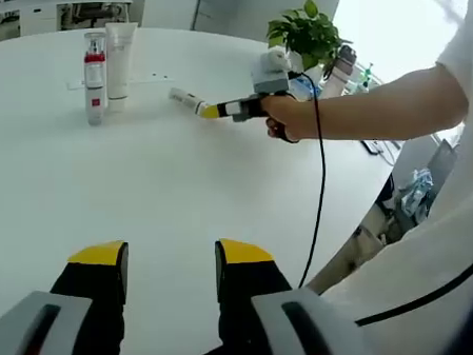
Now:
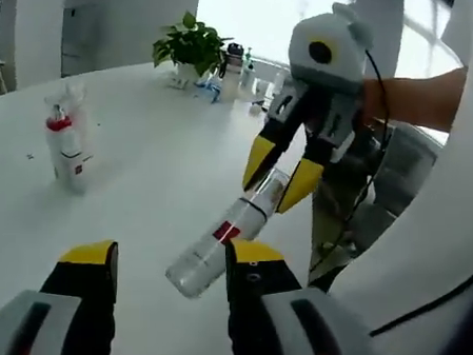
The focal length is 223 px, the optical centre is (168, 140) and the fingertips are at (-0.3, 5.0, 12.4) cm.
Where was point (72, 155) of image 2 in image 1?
[91, 87]
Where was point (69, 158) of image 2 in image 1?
[88, 89]
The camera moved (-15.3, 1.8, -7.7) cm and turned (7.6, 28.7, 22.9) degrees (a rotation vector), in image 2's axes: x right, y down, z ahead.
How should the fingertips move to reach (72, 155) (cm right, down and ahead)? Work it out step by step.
Match in image 1: (91, 87)
Lens distortion: small
Corrected for the turn = (91, 87) rotated by (-7.6, -28.7, -22.9) degrees = (-88, 178)
Parallax in x = -88 - 72 = -160 px
Pixels from centre = -88 - 168 = -256 px
Depth = (focal length × move right - pixels from centre × move ahead) / parallax = (223 × (-15.3) - (-256) × (-7.7)) / (-160) = (-3411.9 - 1971.2) / (-160) = -5383.1 / (-160) = 33.6 cm
Right of the camera ≈ -15.6 cm
Down from the camera ≈ 2.3 cm
Offset = (right, down, depth) - fingertips = (-15.6, 2.3, 33.6) - (-0.3, 5.0, 12.4) = (-15.3, -2.7, 21.2) cm
Between the fingers? no
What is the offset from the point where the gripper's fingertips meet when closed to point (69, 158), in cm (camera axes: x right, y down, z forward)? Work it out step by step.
Match in image 1: (88, 89)
Lens distortion: small
Corrected for the turn = (88, 89) rotated by (-7.6, -28.7, -22.9) degrees = (-93, 182)
Parallax in x = -93 - 69 = -162 px
Pixels from centre = -93 - 168 = -261 px
Depth = (focal length × move right - pixels from centre × move ahead) / parallax = (223 × (-15.3) - (-261) × (-7.7)) / (-162) = (-3411.9 - 2009.7) / (-162) = -5421.6 / (-162) = 33.5 cm
Right of the camera ≈ -16.2 cm
Down from the camera ≈ 2.8 cm
Offset = (right, down, depth) - fingertips = (-16.2, 2.8, 33.5) - (-0.3, 5.0, 12.4) = (-15.9, -2.2, 21.1) cm
Between the fingers? no
